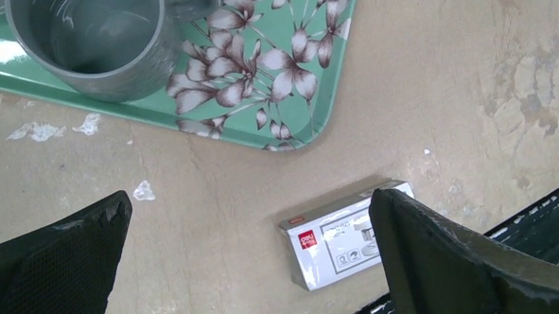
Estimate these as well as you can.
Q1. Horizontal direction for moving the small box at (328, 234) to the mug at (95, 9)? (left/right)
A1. left

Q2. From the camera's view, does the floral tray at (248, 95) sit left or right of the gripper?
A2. left

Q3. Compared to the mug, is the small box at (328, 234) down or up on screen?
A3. down

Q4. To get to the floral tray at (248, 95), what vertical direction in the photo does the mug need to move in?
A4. down

